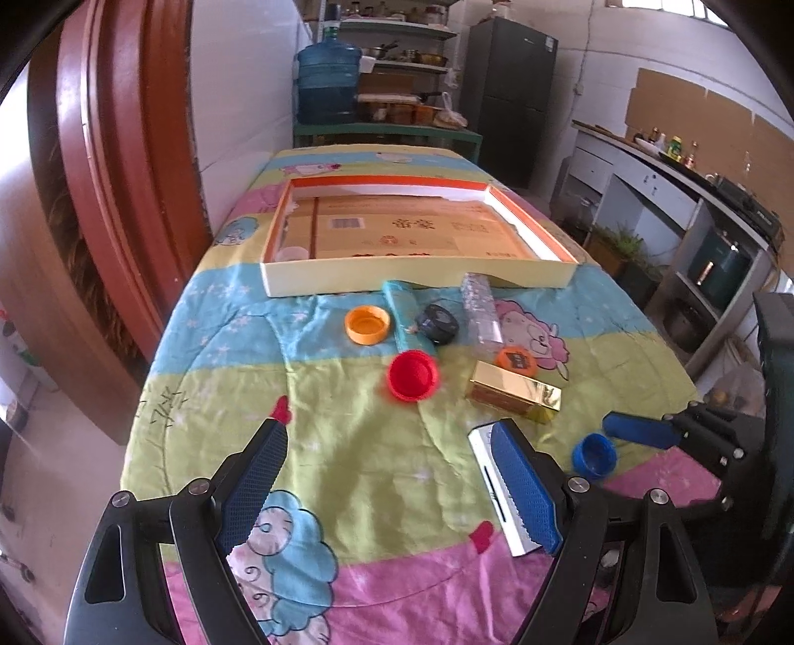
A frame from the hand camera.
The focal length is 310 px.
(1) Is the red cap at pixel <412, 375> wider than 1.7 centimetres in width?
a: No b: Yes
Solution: b
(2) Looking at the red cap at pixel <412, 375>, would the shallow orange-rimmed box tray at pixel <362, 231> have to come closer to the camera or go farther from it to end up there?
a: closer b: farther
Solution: a
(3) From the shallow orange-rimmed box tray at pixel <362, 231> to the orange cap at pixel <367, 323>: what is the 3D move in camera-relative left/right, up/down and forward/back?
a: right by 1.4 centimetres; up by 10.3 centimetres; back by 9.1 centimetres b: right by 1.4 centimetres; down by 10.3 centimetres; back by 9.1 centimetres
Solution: b
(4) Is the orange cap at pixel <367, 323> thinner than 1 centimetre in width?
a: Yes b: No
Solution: b
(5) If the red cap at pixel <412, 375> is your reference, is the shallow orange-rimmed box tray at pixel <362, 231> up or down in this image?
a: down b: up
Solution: b
